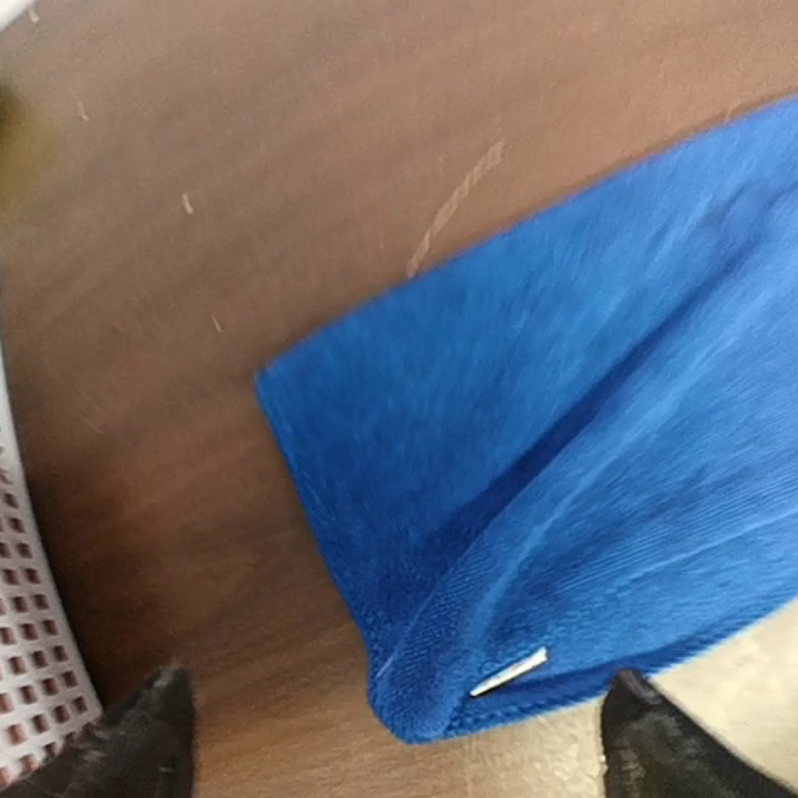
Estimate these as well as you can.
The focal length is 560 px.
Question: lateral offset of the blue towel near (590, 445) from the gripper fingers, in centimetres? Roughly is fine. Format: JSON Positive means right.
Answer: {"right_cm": 6}

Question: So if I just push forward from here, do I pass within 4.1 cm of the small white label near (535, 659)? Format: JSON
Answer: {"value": false}

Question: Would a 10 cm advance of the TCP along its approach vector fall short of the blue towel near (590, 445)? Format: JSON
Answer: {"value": false}

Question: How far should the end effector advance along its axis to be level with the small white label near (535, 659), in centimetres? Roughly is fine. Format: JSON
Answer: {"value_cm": 5}

